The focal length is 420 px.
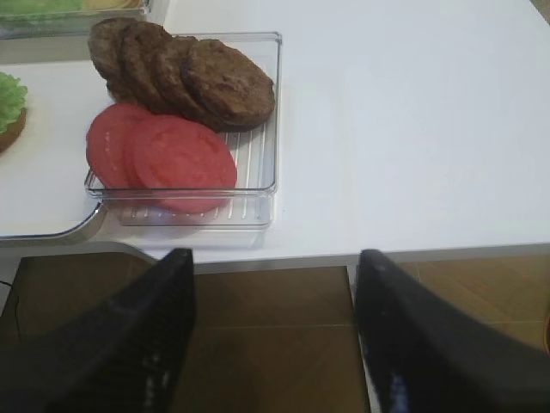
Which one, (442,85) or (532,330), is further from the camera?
(532,330)

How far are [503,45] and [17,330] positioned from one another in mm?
1262

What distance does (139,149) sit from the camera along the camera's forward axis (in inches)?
12.03

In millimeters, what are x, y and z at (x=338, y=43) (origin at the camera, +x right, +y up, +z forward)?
(67, 166, 466)

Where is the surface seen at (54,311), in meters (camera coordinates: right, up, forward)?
(-0.606, -0.322, 1.152)

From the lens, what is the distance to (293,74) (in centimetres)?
43.6

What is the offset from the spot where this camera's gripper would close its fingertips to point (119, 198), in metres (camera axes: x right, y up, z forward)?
(-0.109, 0.022, 0.168)

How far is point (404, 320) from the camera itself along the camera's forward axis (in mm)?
84

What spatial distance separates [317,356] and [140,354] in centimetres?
105.7

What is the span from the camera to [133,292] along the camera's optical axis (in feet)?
0.296

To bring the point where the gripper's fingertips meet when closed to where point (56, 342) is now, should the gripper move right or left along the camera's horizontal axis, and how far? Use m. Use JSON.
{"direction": "left", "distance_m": 0.036}

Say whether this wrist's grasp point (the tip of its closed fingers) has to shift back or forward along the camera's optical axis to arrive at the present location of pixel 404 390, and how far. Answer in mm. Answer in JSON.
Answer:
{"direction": "back", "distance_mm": 39}

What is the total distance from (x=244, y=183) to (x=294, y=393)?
0.823 m

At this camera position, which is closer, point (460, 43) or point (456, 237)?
point (456, 237)

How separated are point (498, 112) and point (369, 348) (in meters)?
0.354

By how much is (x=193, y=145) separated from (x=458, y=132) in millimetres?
233

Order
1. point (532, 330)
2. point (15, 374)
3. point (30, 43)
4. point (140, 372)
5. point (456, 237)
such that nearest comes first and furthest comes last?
point (15, 374) < point (140, 372) < point (456, 237) < point (30, 43) < point (532, 330)

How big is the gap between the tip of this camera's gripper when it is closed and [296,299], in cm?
106.4

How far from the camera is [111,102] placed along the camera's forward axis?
0.413 meters

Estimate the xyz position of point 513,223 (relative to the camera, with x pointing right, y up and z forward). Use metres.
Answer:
(0.177, -0.022, 0.318)

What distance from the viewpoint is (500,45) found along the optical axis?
0.452 metres

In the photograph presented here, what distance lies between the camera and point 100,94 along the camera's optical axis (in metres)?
0.423

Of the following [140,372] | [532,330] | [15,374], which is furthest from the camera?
[532,330]

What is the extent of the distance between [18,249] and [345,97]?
306 mm

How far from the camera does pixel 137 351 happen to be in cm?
7.8

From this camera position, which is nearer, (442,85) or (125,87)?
(125,87)

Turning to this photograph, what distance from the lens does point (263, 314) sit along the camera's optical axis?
1131 mm
